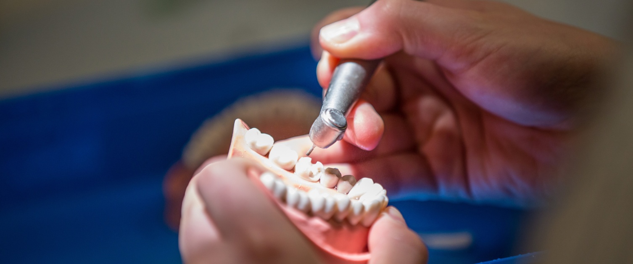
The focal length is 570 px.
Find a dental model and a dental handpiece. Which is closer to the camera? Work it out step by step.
Dental model: at (315, 196), depth ≈ 16.5 cm
Dental handpiece: at (340, 101), depth ≈ 20.2 cm
Depths: 16.5 < 20.2
Closer: dental model
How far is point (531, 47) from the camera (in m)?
0.232
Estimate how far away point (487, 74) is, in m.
0.244
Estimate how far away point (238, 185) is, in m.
0.143
